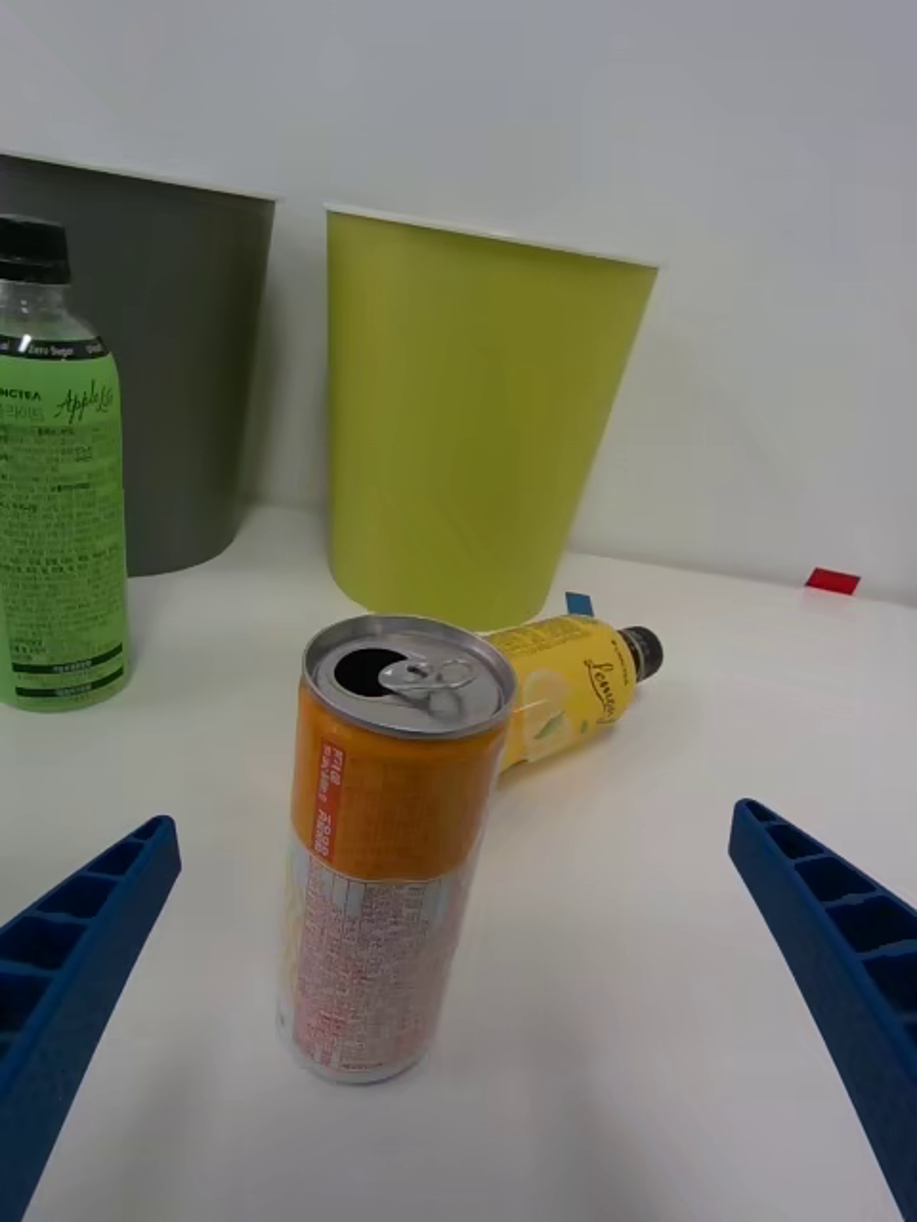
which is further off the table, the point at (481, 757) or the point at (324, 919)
The point at (481, 757)
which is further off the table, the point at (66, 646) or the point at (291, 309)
The point at (291, 309)
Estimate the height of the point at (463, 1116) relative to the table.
0.0 centimetres
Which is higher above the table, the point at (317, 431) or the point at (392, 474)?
The point at (392, 474)
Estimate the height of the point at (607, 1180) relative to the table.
0.0 centimetres
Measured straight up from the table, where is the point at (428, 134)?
28.0 centimetres
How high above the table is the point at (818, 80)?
34.8 centimetres
